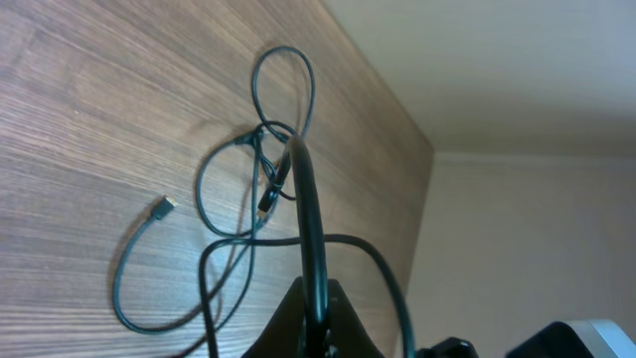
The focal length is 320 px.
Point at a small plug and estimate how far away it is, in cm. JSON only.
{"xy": [166, 204], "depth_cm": 35.8}
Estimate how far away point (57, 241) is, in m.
0.29
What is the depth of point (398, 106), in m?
0.80
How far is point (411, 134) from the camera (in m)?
0.88
